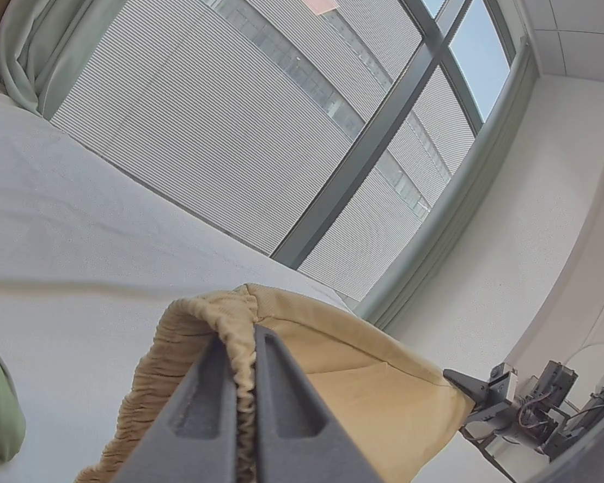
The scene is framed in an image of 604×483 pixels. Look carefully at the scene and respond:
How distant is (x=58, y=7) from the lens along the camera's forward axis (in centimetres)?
44.2

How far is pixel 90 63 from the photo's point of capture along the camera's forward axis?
697 millimetres

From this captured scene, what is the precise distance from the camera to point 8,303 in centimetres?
21.9

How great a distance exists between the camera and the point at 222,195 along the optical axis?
1260mm

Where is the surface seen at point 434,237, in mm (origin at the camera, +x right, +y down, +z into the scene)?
(900, -6, 1903)

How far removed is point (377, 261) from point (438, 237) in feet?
1.53

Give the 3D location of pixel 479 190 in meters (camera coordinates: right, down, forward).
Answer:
(1.344, -0.321, 1.993)

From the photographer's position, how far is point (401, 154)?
1.60m

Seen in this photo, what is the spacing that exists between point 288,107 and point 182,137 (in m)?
0.52

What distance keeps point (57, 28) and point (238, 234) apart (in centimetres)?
117.9

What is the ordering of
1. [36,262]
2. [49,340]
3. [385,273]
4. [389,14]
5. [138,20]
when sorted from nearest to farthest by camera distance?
1. [49,340]
2. [36,262]
3. [138,20]
4. [389,14]
5. [385,273]

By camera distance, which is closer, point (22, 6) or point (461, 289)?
point (22, 6)

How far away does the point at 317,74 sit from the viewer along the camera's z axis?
121.2cm

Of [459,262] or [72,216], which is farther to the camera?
[459,262]

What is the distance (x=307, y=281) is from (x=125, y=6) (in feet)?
4.85

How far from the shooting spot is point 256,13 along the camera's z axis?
0.93 metres

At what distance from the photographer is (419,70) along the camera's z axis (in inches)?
55.72

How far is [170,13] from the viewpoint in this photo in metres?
0.76

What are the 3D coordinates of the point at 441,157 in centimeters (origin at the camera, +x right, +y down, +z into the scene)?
(96.8, -52.7, 182.2)

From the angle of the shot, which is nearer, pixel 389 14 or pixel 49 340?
pixel 49 340

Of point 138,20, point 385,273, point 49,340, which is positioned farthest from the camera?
point 385,273

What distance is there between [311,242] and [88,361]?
1276 mm

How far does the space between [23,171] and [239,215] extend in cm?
101.1
